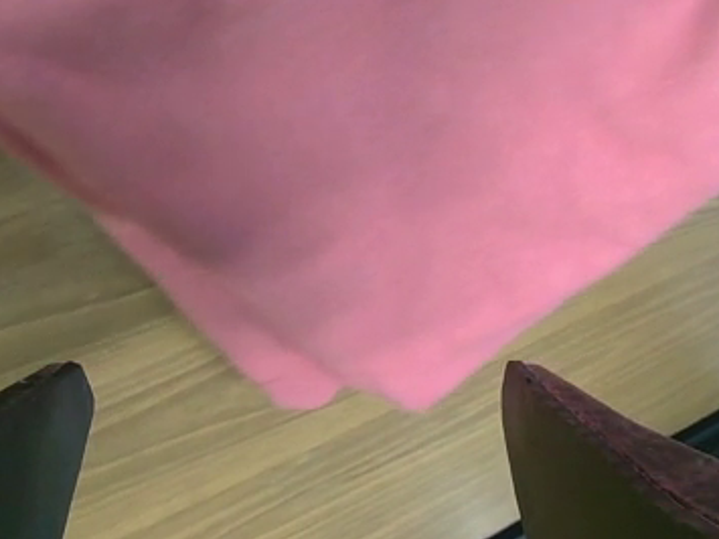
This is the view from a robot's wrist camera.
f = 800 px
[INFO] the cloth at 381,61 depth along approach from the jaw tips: 29 mm
